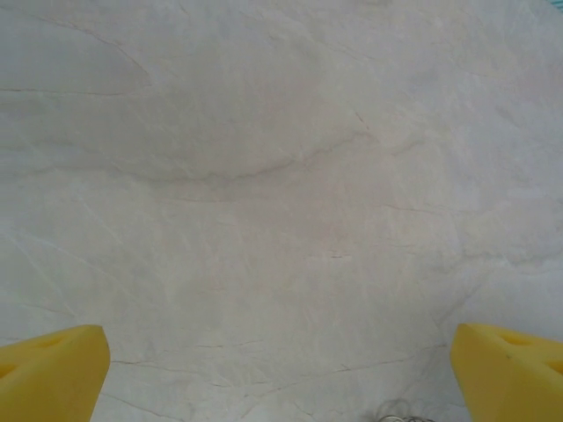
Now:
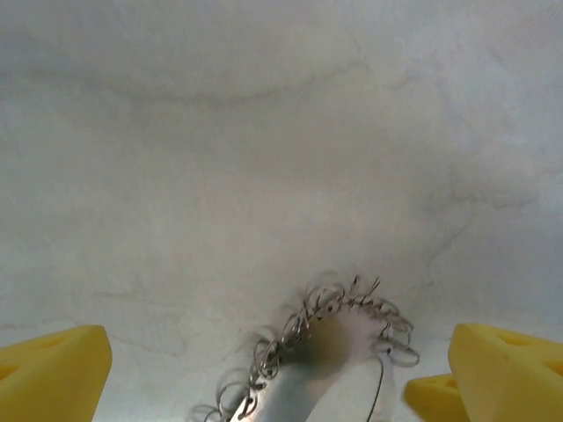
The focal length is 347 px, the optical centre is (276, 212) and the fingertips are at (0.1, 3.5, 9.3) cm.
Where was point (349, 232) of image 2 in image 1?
[356, 294]
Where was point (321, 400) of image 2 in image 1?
out of view
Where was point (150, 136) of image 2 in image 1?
[166, 215]
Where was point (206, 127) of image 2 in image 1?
[215, 203]
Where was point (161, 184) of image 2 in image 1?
[174, 257]
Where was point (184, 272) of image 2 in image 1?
[194, 339]
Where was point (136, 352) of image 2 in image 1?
[146, 416]
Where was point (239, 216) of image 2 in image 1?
[247, 285]
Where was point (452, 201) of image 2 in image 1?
[464, 259]
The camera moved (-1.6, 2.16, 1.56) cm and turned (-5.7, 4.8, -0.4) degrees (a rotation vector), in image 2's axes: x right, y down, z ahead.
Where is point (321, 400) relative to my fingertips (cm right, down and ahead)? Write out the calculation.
Match in image 1: out of view, so can't triangulate
Depth ≈ 23.2 cm
Right of the camera = (x - centre x) · depth / focal length = (321 - 276) · 23.2 / 347 = 3.0 cm
Down from the camera = (y - centre y) · depth / focal length = (400 - 212) · 23.2 / 347 = 12.6 cm
Offset = (right, down, depth) - fingertips = (3.0, 12.6, 23.2) - (0.1, 3.5, 9.3) = (2.9, 9.1, 13.9) cm
Between the fingers? no
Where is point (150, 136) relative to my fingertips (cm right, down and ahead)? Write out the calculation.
Match in image 1: (166, 215)
Lens distortion: small
Without the rotation = (166, 215) rotated by (5.7, -4.8, 0.4) degrees = (133, 179)
Parallax in y = 179 - 136 = 43 px
Pixels from centre = 179 - 212 = -33 px
Depth = (focal length · move down - pixels from centre · move ahead) / parallax = (347 · 2.16 - (-33) · 1.56) / 43 = (749.52 - (-51.48)) / 43 = 801 / 43 = 18.6 cm
Right of the camera = (x - centre x) · depth / focal length = (150 - 276) · 18.6 / 347 = -6.8 cm
Down from the camera = (y - centre y) · depth / focal length = (136 - 212) · 18.6 / 347 = -4.1 cm
Offset = (right, down, depth) - fingertips = (-6.8, -4.1, 18.6) - (0.1, 3.5, 9.3) = (-6.9, -7.6, 9.3) cm
Between the fingers? no
